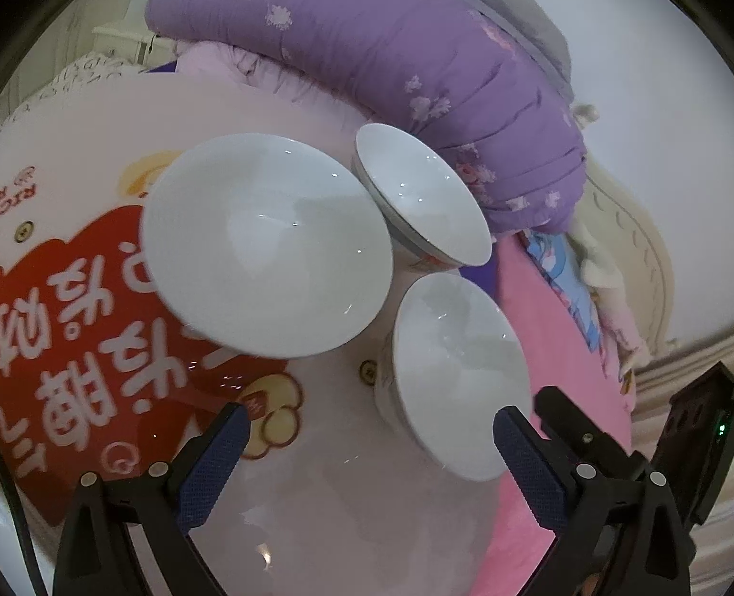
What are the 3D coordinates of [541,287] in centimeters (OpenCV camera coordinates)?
(56.0, -4.3, 86.7)

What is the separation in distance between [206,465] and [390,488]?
0.514 feet

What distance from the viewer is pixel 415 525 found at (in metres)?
0.18

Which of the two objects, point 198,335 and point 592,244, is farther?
point 592,244

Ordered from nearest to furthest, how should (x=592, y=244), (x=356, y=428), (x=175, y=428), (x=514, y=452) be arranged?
(x=514, y=452), (x=175, y=428), (x=356, y=428), (x=592, y=244)

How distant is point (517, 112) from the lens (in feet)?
1.30

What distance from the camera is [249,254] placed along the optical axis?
18.0 cm

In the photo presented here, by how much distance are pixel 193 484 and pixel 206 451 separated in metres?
0.01

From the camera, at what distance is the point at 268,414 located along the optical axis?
0.16 metres

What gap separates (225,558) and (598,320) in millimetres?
1461

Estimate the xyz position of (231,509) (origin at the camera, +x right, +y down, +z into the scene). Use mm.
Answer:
(-77, 116, 127)

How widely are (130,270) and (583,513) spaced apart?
23.0 centimetres

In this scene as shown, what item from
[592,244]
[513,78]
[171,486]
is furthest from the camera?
[592,244]

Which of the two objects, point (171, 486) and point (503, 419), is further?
point (503, 419)

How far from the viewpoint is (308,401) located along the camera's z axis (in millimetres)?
181

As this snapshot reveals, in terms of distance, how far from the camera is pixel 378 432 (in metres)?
0.20

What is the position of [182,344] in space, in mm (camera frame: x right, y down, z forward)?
(-107, 25, 151)

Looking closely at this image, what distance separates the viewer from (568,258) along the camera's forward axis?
3.174 feet

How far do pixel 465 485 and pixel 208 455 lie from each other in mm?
224

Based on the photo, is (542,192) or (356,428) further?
(542,192)

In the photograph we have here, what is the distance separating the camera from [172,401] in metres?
0.14

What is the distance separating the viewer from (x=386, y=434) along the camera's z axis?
20.0 cm

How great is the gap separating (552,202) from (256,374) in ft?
1.88
